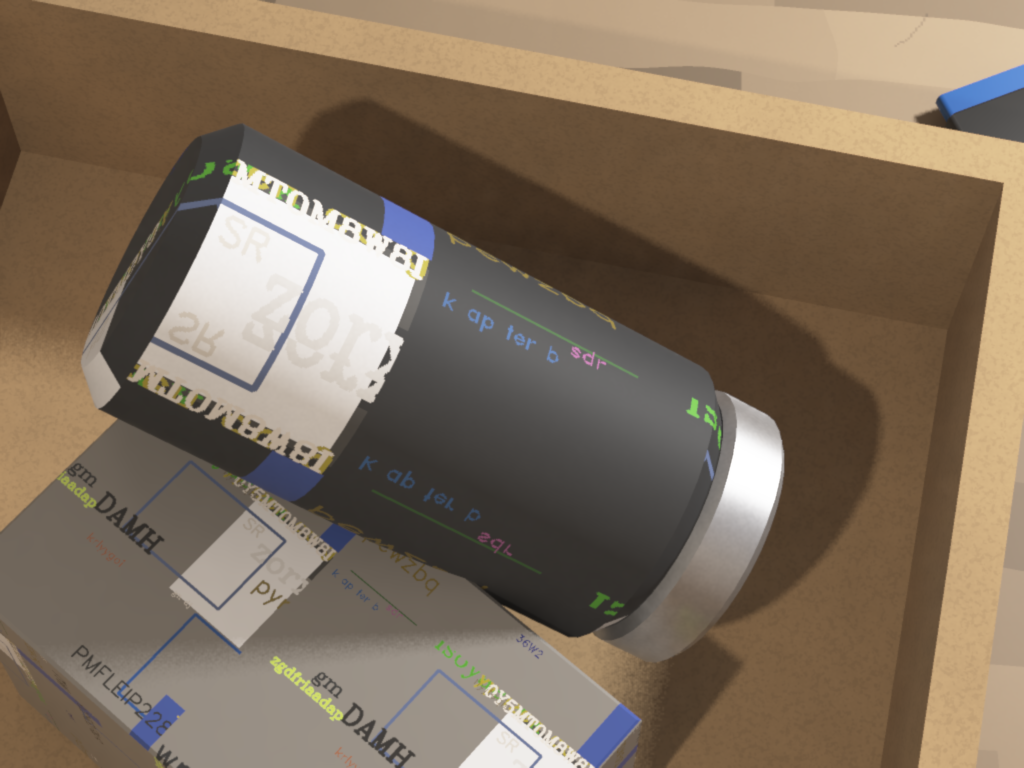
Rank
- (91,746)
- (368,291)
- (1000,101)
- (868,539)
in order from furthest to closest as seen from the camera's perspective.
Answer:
(1000,101), (868,539), (91,746), (368,291)

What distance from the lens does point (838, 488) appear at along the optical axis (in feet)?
1.886

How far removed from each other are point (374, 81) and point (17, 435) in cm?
12.4

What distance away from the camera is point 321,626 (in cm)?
47.7

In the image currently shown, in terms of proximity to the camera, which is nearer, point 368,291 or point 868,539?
point 368,291

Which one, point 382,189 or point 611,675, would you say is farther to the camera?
point 382,189

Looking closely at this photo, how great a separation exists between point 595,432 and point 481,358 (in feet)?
0.088

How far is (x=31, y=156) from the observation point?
61.2 centimetres

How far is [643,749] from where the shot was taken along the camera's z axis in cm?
54.7

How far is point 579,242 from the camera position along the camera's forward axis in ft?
1.947

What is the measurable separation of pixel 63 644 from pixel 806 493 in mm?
189

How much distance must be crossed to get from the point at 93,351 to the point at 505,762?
0.113 meters

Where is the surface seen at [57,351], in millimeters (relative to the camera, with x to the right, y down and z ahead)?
(-111, -8, 589)

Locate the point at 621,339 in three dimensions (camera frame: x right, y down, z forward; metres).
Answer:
(0.022, -0.009, 0.482)

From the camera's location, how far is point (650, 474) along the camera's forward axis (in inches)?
18.47

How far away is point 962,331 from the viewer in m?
0.555

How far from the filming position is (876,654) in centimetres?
55.7
